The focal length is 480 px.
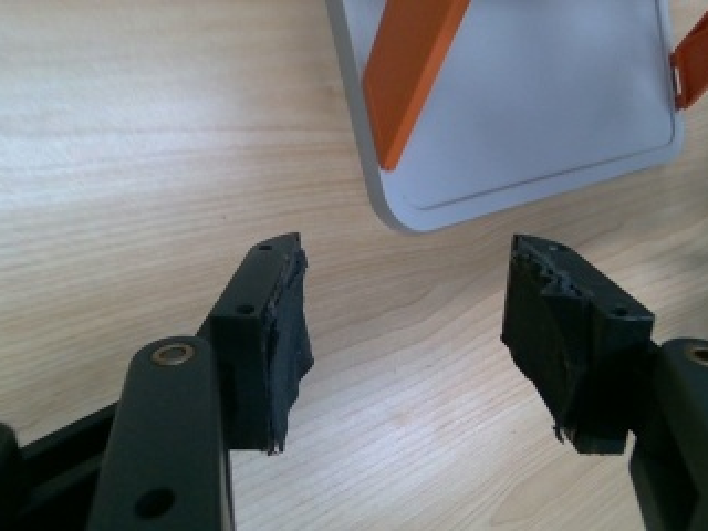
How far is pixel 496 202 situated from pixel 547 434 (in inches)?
5.41

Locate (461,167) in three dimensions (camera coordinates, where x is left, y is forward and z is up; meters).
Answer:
(-0.050, 0.225, 0.046)

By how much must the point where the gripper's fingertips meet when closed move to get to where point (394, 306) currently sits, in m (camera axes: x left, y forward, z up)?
(-0.008, 0.107, -0.016)

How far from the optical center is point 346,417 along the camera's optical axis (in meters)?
0.207

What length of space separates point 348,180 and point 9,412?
0.476 feet

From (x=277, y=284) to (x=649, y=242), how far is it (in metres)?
0.312

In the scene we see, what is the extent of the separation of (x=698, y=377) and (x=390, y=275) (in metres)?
0.156

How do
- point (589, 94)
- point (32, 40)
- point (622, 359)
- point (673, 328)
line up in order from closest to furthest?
1. point (622, 359)
2. point (32, 40)
3. point (589, 94)
4. point (673, 328)

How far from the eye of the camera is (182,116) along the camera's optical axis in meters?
0.173

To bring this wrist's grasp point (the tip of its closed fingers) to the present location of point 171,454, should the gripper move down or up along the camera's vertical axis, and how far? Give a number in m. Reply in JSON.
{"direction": "down", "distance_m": 0.019}

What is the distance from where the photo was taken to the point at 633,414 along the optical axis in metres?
0.075

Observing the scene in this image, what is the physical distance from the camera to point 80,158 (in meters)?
0.158

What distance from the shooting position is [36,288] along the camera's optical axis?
0.154m

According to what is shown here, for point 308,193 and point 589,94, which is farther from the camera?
point 589,94

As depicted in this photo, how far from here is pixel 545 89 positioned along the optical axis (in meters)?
0.251

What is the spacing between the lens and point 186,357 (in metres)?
0.070

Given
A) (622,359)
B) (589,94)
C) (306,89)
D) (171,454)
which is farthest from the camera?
(589,94)

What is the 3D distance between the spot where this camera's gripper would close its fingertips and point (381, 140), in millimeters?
96

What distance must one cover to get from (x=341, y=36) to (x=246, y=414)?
16.9 centimetres

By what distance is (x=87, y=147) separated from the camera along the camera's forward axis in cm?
15.9

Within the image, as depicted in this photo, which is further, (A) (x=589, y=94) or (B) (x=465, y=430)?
(A) (x=589, y=94)

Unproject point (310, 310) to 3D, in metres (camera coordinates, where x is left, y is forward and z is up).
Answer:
(0.018, 0.198, -0.019)

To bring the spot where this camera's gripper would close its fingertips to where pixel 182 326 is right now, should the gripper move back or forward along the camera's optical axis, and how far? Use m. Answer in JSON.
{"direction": "forward", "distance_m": 0.062}

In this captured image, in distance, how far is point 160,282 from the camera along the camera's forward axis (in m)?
0.170

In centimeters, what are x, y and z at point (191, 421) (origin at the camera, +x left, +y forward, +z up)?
(2.0, 5.8, -1.9)

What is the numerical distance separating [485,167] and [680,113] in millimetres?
177
